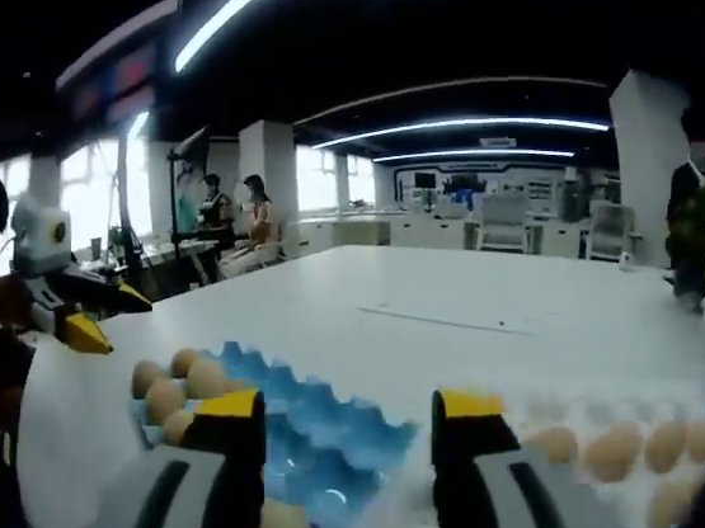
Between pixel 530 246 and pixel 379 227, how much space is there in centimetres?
211.1

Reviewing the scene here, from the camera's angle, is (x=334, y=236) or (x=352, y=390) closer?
(x=352, y=390)

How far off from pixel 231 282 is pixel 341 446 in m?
0.634

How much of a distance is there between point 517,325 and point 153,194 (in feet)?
15.554

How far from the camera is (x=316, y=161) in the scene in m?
5.807

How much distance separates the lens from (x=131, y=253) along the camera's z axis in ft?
1.956

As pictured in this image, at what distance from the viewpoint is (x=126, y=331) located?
14.43 inches

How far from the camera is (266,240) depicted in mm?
2229

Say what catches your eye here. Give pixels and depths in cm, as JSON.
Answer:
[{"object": "blue tray", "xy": [320, 415], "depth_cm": 18.3}, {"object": "white tray", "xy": [549, 415], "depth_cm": 15.8}, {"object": "thin white strip", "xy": [447, 323], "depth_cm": 37.2}]

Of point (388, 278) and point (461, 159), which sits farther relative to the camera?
point (461, 159)

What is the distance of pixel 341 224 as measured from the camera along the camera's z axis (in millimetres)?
3257

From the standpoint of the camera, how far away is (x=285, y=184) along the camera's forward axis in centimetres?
434.1

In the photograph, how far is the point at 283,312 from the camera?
457mm

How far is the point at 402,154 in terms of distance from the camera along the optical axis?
616.4cm

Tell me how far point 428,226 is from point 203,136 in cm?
208.7

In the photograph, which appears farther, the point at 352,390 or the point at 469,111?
the point at 469,111

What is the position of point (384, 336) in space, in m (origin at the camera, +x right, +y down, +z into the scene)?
(0.043, 0.099, 0.350)

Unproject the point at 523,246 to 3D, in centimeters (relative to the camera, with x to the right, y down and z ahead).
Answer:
(153.2, -16.0, 202.9)
